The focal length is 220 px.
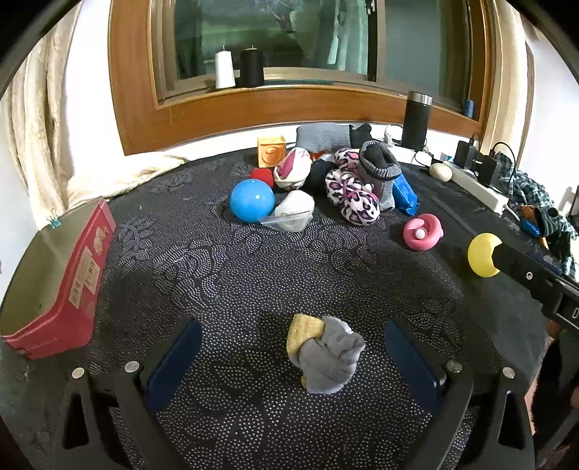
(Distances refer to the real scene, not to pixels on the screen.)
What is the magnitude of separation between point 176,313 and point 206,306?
3.1cm

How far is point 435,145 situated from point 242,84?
0.794m

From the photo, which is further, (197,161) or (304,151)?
(197,161)

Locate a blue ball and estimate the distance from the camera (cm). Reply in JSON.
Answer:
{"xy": [253, 199], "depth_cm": 24.0}

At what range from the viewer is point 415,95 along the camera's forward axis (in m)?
0.386

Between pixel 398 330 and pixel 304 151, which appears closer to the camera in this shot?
pixel 398 330

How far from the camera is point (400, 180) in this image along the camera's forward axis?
0.958 ft

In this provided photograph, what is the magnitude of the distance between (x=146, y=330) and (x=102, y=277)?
0.123 meters

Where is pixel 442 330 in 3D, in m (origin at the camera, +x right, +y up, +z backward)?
(0.133, -0.069, -0.157)

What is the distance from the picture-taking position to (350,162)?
0.938 feet

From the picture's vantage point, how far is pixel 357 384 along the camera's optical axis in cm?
13.4

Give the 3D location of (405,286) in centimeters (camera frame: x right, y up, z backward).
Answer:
(11.1, -3.1, -19.7)

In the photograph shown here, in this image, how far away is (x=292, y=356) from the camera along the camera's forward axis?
0.129 meters

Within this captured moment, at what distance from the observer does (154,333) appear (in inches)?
6.33

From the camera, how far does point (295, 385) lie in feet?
0.445

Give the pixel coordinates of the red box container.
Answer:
[78,270]

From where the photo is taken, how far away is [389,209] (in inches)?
11.00

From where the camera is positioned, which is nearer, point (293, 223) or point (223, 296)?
point (223, 296)

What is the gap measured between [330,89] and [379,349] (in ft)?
2.036

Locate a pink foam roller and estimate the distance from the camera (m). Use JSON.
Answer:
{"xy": [424, 232], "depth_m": 0.220}
